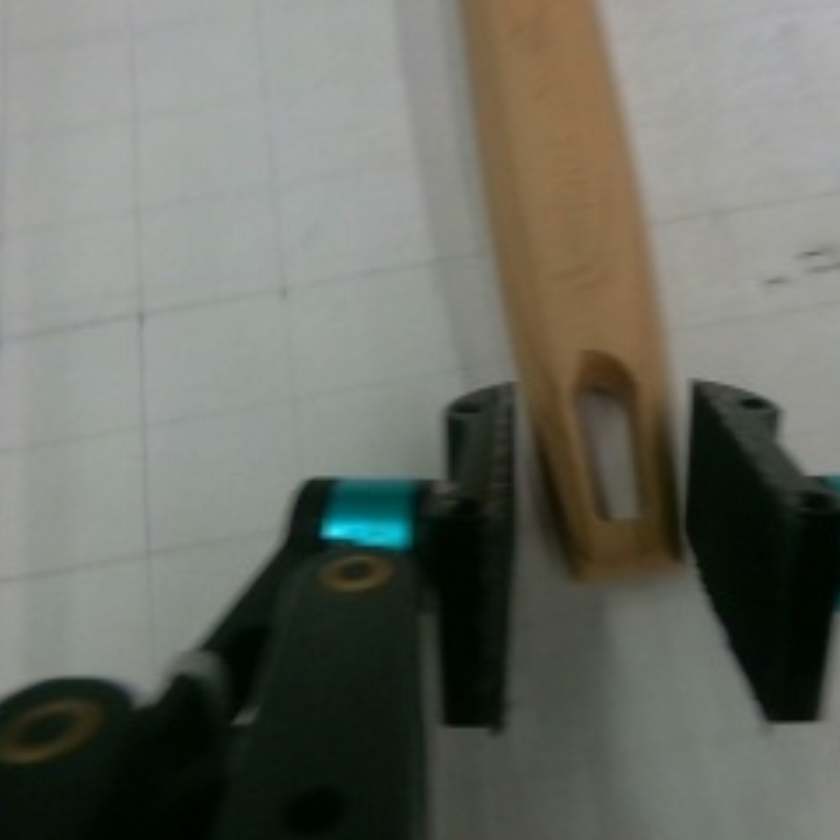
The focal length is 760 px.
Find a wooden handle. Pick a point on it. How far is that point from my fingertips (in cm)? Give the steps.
Where the fingertips would meet: at (584, 463), depth: about 11.2 cm
Wooden handle: at (554, 141), depth: about 10.0 cm
Ahead = object depth - fingertip depth = 10.0 - 11.2 = -1.2 cm
Right of the fingertips: about -0.5 cm
Down from the fingertips: about -4.3 cm
Distance = sqrt(ahead^2 + right^2 + down^2) = sqrt((-1.2)^2 + (-0.5)^2 + (-4.3)^2) = 4.5 cm
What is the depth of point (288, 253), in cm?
12.7
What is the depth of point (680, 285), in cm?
12.3
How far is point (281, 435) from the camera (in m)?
0.117
